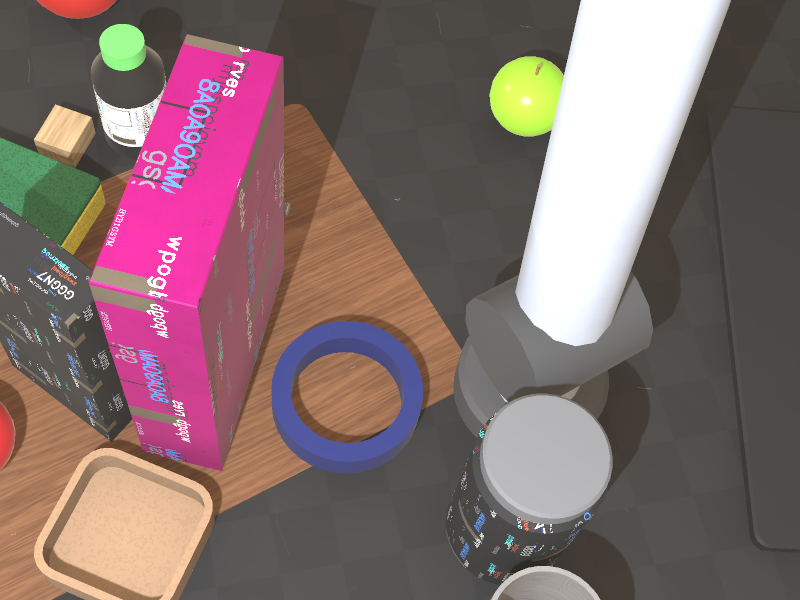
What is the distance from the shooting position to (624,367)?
0.837 m

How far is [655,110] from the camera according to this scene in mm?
510

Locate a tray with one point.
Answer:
(125, 530)

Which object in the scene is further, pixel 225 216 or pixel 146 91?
pixel 146 91

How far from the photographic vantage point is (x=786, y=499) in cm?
79.0

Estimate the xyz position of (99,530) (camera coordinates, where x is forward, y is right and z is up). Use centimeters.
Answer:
(74.9, -19.2, -14.7)

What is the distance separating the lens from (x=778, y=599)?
0.771 m

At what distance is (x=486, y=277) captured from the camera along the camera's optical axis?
2.823ft

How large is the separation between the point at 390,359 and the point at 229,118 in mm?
248

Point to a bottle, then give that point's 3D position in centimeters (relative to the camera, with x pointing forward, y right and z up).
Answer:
(127,87), at (81.1, -18.8, 14.7)

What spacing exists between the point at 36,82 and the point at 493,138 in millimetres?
355

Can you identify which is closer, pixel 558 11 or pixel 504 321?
pixel 504 321

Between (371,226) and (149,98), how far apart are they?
0.602 feet

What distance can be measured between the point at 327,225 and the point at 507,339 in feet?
0.742

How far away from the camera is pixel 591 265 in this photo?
0.614 meters

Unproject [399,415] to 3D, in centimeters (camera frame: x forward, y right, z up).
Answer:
(78.0, 0.0, -7.7)

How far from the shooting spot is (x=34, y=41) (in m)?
0.920

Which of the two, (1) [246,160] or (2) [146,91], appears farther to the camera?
(2) [146,91]

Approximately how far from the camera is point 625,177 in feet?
1.804
